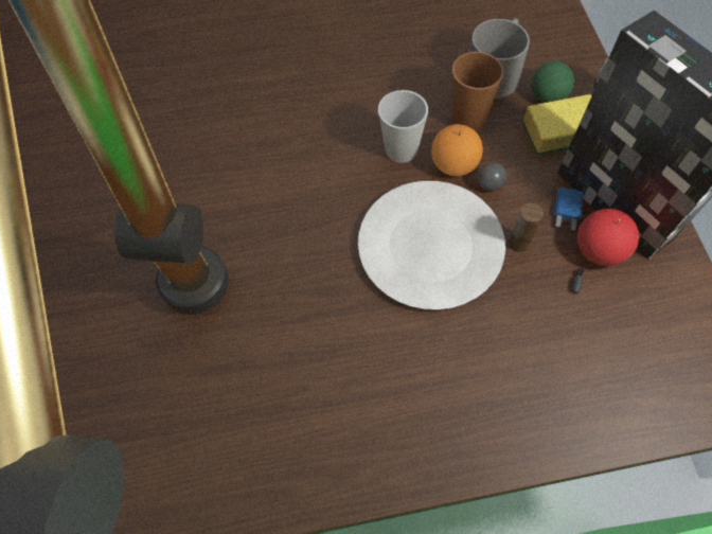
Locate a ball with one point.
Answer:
[492,176]

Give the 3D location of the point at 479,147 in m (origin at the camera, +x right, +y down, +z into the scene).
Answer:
(0.183, -0.176, 0.859)

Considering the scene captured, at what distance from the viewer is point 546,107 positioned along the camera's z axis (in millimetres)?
910

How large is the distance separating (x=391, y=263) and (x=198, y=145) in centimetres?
37.6

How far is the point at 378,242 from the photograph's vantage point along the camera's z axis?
2.780ft

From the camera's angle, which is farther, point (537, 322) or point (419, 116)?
point (419, 116)

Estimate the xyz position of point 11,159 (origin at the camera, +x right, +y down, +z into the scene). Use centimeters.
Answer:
(-17.0, -5.3, 29.7)

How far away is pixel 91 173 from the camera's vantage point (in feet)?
3.07

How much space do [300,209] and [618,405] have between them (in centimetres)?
51.9

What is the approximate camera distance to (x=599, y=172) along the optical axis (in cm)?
81.5

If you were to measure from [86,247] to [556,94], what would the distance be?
755 mm

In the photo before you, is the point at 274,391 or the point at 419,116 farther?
the point at 419,116

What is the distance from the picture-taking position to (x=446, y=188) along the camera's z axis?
881 millimetres

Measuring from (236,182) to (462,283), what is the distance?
0.38m

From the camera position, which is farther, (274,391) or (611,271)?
(611,271)

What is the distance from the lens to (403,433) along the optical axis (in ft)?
2.41

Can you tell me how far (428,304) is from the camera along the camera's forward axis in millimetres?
796

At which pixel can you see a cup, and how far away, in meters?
[472, 99], 0.860 meters

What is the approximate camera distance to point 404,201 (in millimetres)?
876

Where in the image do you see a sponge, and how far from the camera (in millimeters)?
(554, 123), 895 millimeters
